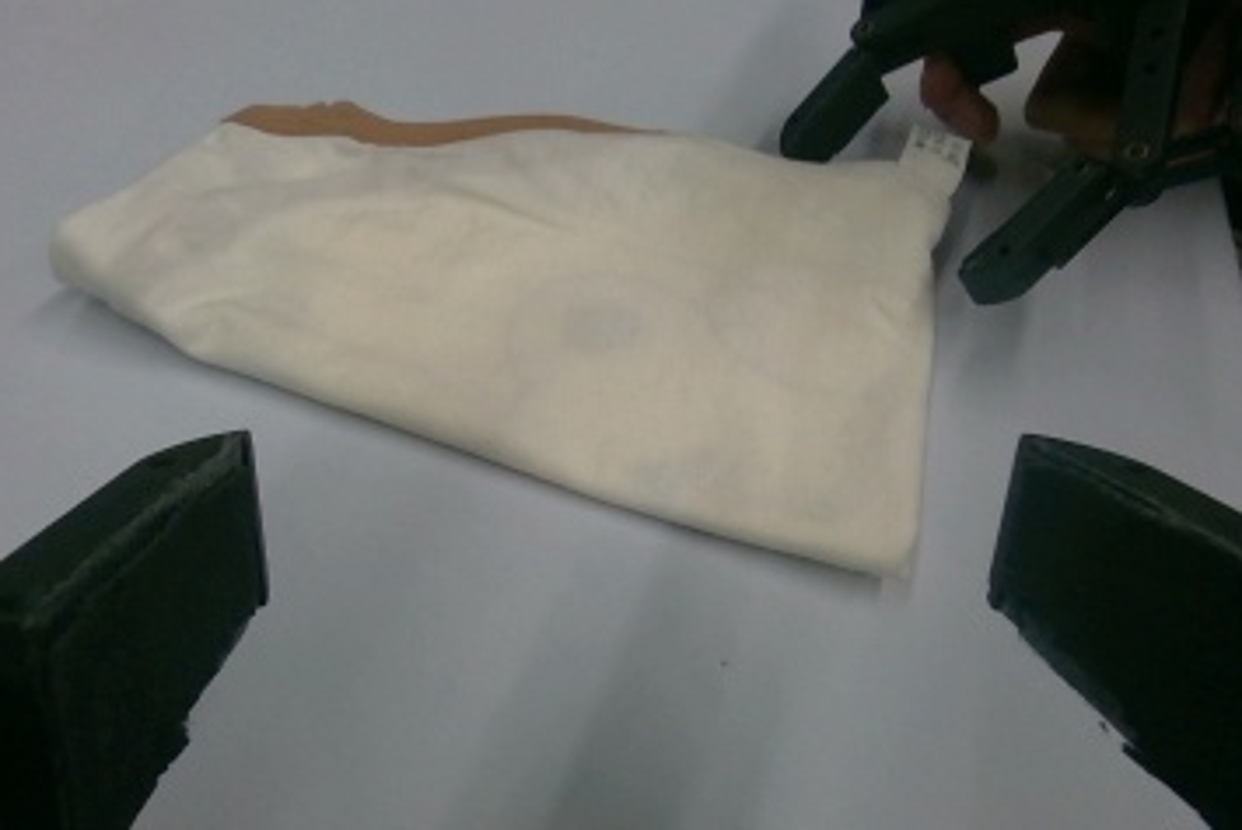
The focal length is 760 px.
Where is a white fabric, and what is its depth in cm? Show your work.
Location: (624, 309)
Opposite edges: (64, 277), (927, 370)
Span in pixels = sqrt((927 - 64)^2 + (370 - 277)^2) = 868 px
Real span: about 23.2 cm
Distance = focal length * real span / span in pixels = 760 * 23.2 / 868 = 20.3 cm
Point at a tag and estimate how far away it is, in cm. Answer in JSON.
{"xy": [939, 152], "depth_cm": 23.7}
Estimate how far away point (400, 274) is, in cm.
22.0
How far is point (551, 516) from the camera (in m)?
0.182
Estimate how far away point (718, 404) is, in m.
0.200
